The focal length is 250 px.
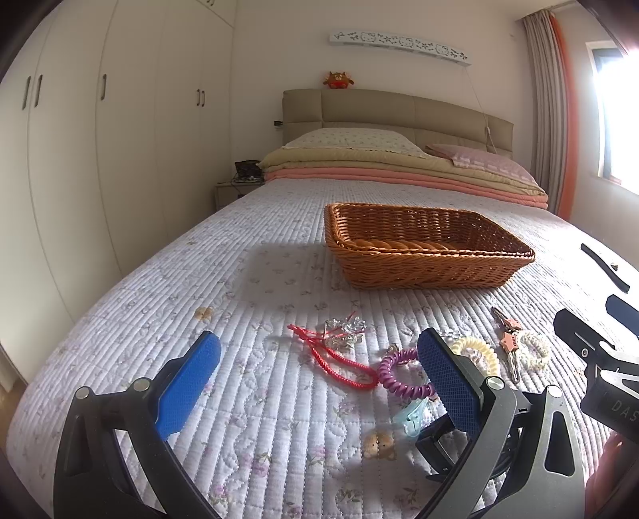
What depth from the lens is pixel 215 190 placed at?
1.677 m

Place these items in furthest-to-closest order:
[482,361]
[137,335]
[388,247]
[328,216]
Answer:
[388,247], [328,216], [137,335], [482,361]

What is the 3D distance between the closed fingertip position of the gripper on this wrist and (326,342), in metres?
0.080

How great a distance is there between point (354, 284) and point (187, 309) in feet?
0.633

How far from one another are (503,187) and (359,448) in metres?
1.513

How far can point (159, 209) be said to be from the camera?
1.118 metres

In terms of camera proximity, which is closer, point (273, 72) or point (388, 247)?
point (388, 247)

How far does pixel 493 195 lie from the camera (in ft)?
3.566

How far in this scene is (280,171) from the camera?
116.2 centimetres

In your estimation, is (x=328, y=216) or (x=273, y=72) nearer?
(x=328, y=216)

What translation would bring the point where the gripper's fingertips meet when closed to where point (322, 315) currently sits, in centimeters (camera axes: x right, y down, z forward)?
(0.3, 1.8, 11.3)

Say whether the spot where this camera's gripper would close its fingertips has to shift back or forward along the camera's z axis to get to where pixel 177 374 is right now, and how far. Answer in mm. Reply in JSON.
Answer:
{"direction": "back", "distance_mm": 62}

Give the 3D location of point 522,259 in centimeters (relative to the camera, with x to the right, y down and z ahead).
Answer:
(25.1, -0.5, 22.8)

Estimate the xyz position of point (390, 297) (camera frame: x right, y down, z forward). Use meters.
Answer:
(0.081, 0.039, 0.271)

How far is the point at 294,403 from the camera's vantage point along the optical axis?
154mm

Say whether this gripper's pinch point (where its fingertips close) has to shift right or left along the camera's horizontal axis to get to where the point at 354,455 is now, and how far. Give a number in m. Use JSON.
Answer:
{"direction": "right", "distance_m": 0.022}

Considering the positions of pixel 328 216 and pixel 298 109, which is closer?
pixel 328 216

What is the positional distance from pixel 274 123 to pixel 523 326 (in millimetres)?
2022

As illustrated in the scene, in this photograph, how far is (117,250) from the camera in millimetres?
844

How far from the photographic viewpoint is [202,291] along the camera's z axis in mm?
273

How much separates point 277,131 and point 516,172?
1.778 m

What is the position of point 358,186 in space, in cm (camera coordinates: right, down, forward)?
(15.8, -31.3, 95.9)

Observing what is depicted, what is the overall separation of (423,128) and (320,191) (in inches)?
48.68

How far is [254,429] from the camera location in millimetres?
131

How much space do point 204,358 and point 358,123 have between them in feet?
5.959

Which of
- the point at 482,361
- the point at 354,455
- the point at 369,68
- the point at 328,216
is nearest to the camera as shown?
the point at 354,455

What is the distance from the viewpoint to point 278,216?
54.6 centimetres
